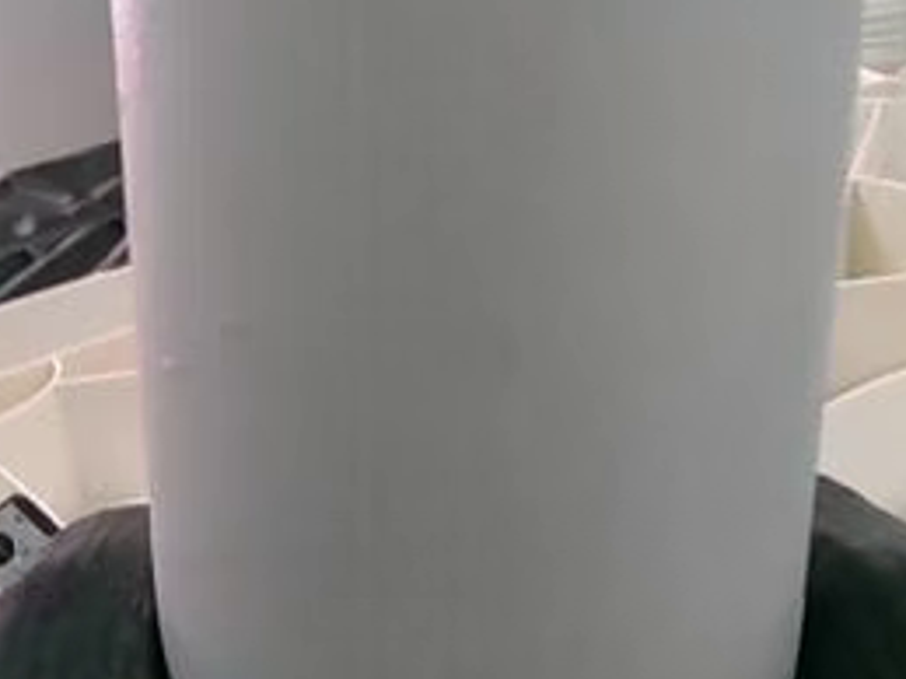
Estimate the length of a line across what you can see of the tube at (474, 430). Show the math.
True size ≈ 3.2 cm
Edges: (148, 430), (813, 430)
Apparent size = 813 − 148 = 665 px
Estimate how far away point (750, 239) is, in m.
0.06
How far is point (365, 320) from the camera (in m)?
0.06
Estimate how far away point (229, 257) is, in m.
0.06
